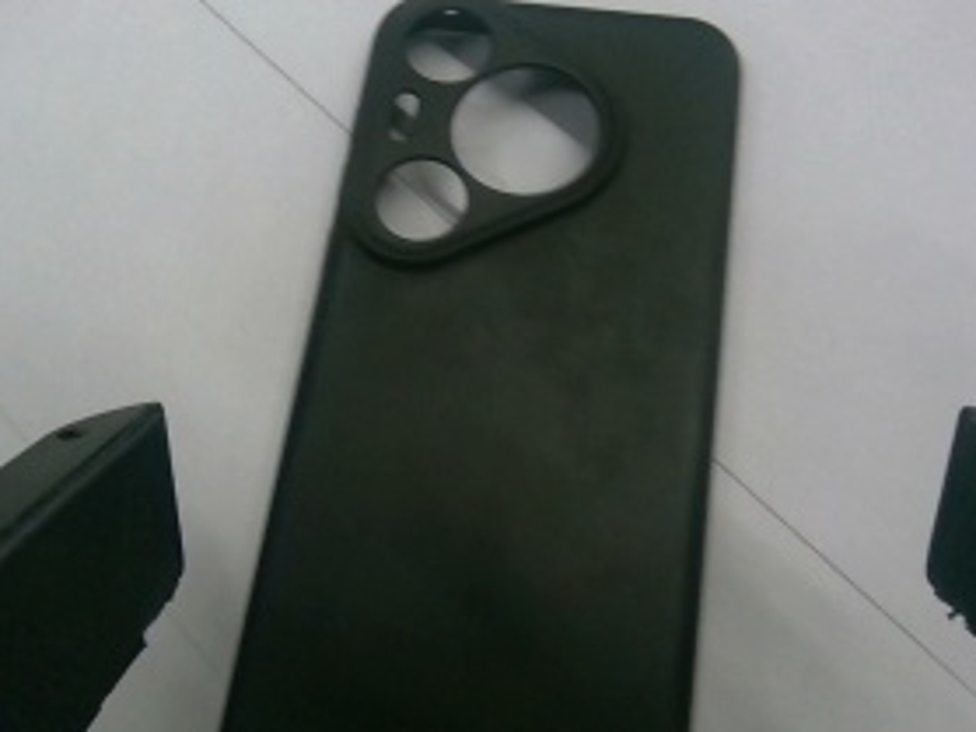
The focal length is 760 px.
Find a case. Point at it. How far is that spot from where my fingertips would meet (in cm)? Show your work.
Where the fingertips would meet: at (541, 436), depth ≈ 11.2 cm
Case: at (512, 460), depth ≈ 13.7 cm
Ahead = object depth - fingertip depth = 13.7 - 11.2 = 2.5 cm
Right of the fingertips ≈ -0.3 cm
Down from the fingertips ≈ 0.6 cm
Total distance = sqrt(ahead^2 + right^2 + down^2) = sqrt(2.5^2 + (-0.3)^2 + 0.6^2) = 2.6 cm
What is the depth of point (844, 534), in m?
0.137
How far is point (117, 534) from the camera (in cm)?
7.9
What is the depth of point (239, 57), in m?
0.171
